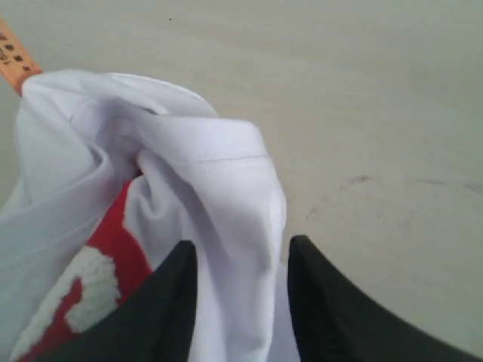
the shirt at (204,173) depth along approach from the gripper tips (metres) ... 0.028
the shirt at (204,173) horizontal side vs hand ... left
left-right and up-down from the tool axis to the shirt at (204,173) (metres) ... 0.015 to the left; 0.023 up
